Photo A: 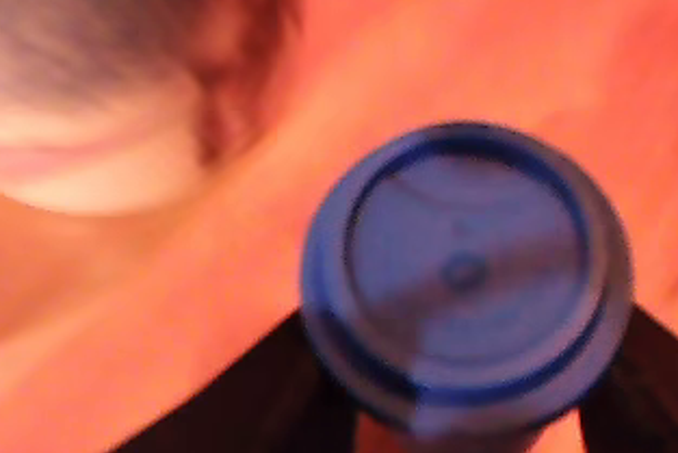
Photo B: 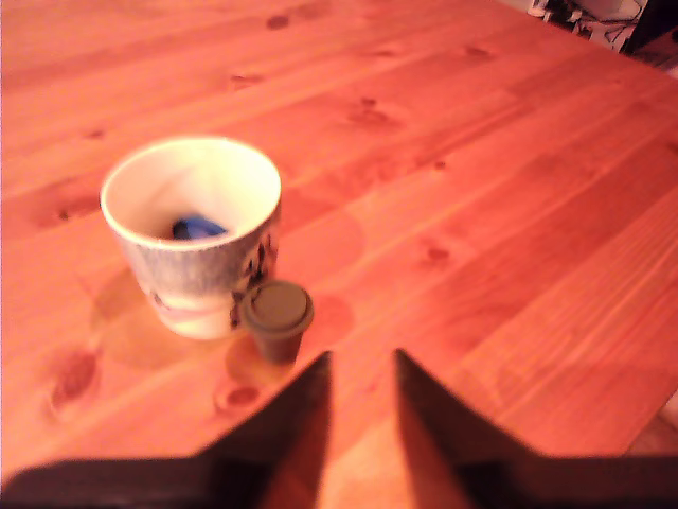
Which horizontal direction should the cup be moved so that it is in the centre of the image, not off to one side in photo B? right
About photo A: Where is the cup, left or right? right
